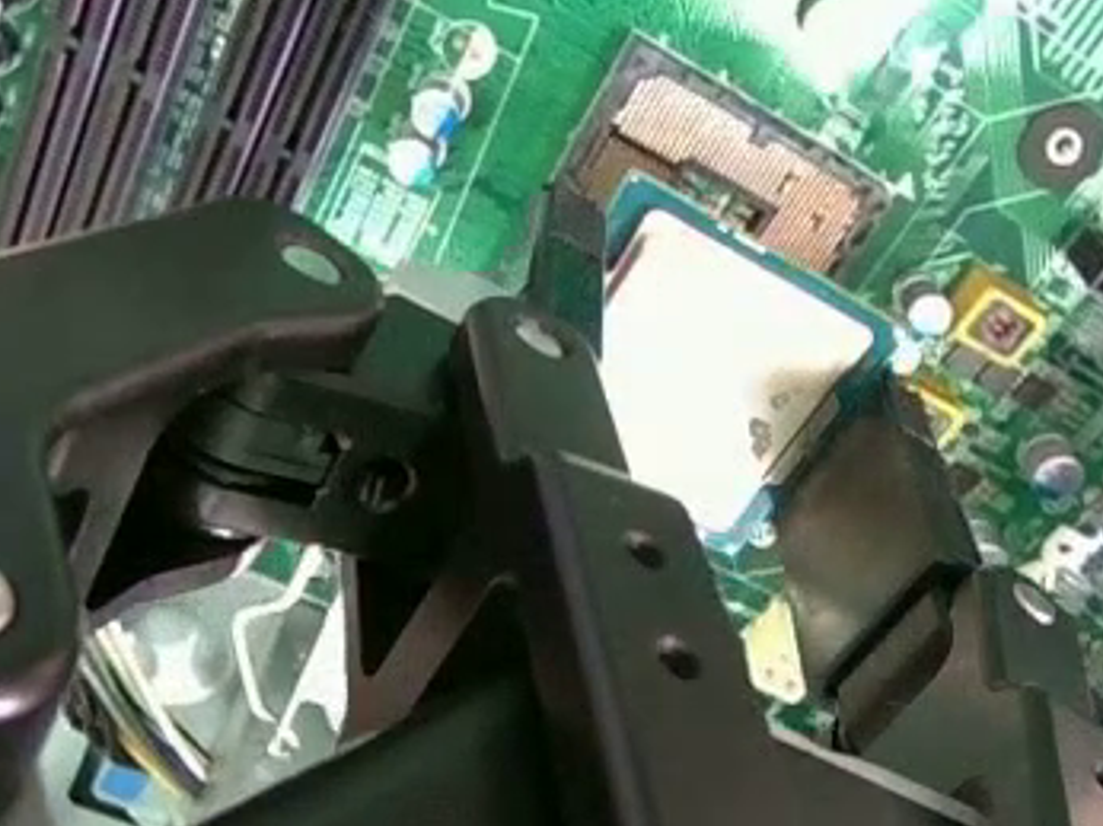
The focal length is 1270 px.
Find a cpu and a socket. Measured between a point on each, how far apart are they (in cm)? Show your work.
Cpu: pixel (718, 355), depth ≈ 15.3 cm
Socket: pixel (728, 145), depth ≈ 17.0 cm
Gap in the image plane ≈ 3.1 cm
Depth gap = 17.0 - 15.3 = 1.7 cm
Straight-line distance = sqrt(gap in the image plane^2 + depth gap^2) = sqrt(3.1^2 + 1.7^2) = 3.5 cm
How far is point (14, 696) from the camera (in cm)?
6.3
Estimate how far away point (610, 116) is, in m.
0.168
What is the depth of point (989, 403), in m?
0.197
